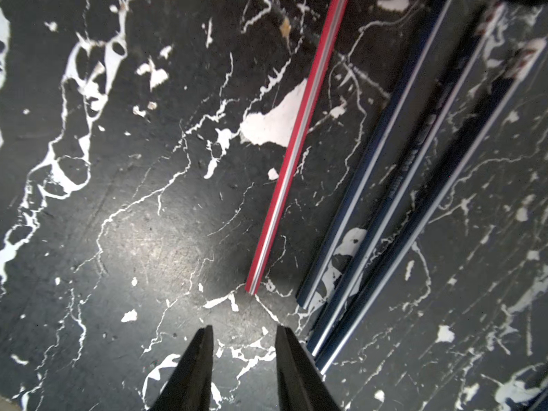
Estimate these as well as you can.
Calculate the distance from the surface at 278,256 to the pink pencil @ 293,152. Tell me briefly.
approx 5.2 centimeters
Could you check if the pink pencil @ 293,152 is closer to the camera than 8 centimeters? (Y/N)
N
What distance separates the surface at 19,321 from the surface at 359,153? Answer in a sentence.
I get 20.7 centimeters.
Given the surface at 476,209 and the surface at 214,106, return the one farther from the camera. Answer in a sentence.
The surface at 476,209 is deeper.
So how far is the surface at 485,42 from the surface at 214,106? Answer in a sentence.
It's about 12.8 centimeters.
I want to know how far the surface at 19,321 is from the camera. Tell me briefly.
Around 11.2 centimeters.
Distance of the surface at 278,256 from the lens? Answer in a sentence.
It's about 12.7 centimeters away.
